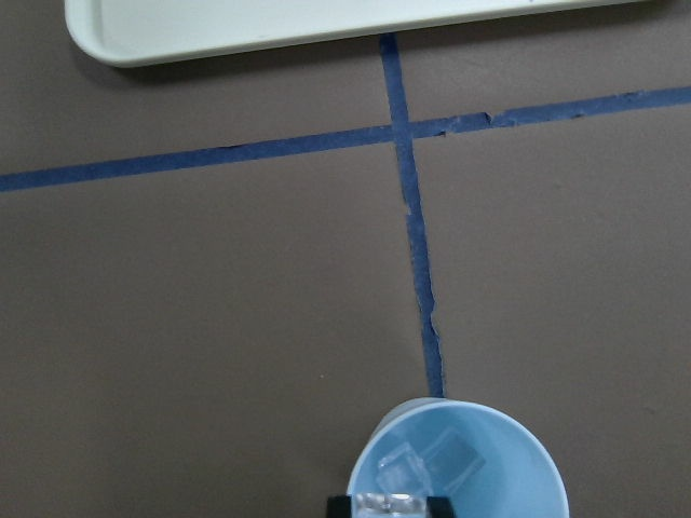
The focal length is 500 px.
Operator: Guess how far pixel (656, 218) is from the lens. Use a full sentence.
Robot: The distance between the lens and pixel (656, 218) is 26.6 centimeters.
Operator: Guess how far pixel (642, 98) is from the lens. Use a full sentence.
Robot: The distance between the lens and pixel (642, 98) is 27.5 centimeters.
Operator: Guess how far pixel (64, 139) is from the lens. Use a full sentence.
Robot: The distance between the lens and pixel (64, 139) is 28.1 centimeters.
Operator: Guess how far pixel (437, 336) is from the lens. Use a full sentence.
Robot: The distance between the lens and pixel (437, 336) is 26.2 centimeters.
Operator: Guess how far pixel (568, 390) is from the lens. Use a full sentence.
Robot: The distance between the lens and pixel (568, 390) is 25.6 centimeters.
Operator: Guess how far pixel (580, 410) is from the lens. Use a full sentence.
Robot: The distance between the lens and pixel (580, 410) is 25.5 centimeters.
